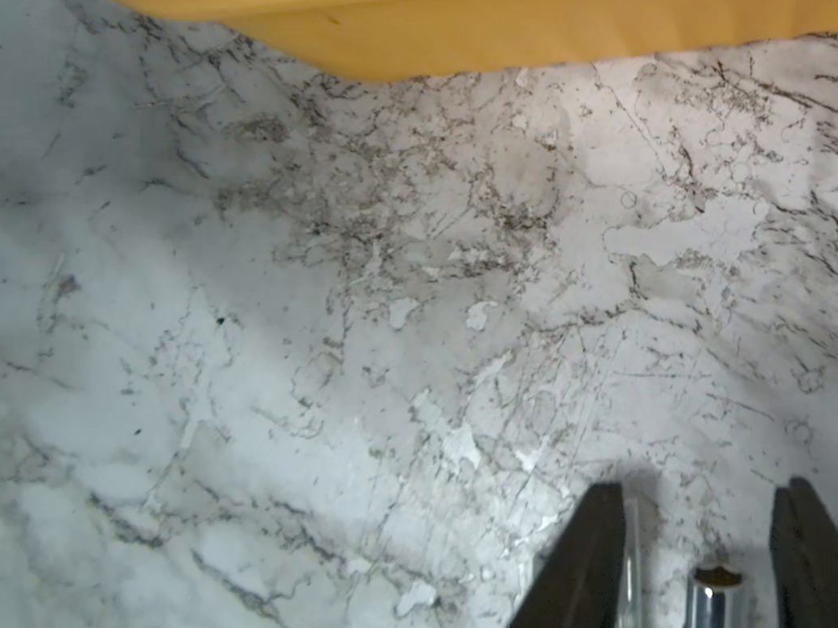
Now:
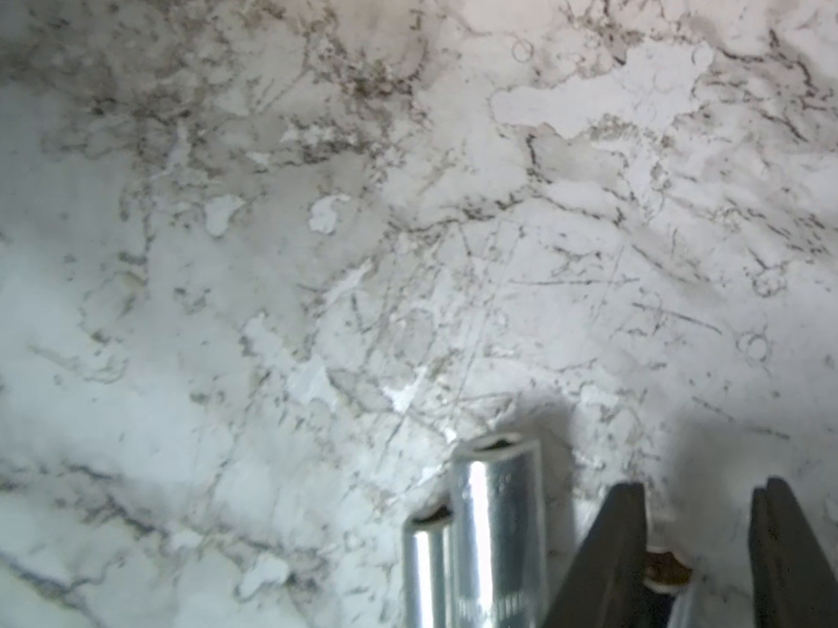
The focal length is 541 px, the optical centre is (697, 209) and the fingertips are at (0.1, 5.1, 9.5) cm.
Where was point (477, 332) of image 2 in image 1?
[588, 411]
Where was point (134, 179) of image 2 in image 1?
[338, 283]
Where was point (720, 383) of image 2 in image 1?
[772, 459]
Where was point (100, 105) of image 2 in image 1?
[317, 228]
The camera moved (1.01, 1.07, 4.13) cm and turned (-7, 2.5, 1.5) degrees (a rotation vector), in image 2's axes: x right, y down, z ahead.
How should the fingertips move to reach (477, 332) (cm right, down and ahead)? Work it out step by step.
In image 1: (588, 411)
Lens distortion: small
Without the rotation = (588, 411) rotated by (7, -2.5, -1.5) degrees = (572, 343)
Disparity in x = 572 - 477 = 95 px
Pixels from centre = 572 - 697 = -125 px
Depth = (focal length × move right - pixels from centre × move ahead) / disparity = (541 × 1.01 - (-125) × 4.13) / 95 = (546.41 - (-516.25)) / 95 = 1062.66 / 95 = 11.2 cm
Right of the camera ≈ -4.6 cm
Down from the camera ≈ 2.4 cm
From the fingertips = (right, down, depth) - fingertips = (-4.6, 2.4, 11.2) - (0.1, 5.1, 9.5) = (-4.7, -2.7, 1.7) cm
Would the fingertips close on that exact spot? no
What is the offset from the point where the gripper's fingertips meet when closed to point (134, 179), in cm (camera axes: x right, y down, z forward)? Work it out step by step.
In image 1: (338, 283)
Lens distortion: small
Without the rotation = (338, 283) rotated by (7, -2.5, -1.5) degrees = (308, 228)
Disparity in x = 308 - 134 = 174 px
Pixels from centre = 308 - 697 = -389 px
Depth = (focal length × move right - pixels from centre × move ahead) / disparity = (541 × 1.01 - (-389) × 4.13) / 174 = (546.41 - (-1606.57)) / 174 = 2152.98 / 174 = 12.4 cm
Right of the camera = (x - centre x) × depth / focal length = (134 - 697) × 12.4 / 541 = -12.9 cm
Down from the camera = (y - centre y) × depth / focal length = (179 - 209) × 12.4 / 541 = -0.7 cm
From the fingertips = (right, down, depth) - fingertips = (-12.9, -0.7, 12.4) - (0.1, 5.1, 9.5) = (-13.0, -5.8, 2.9) cm
Would the fingertips close on that exact spot? no
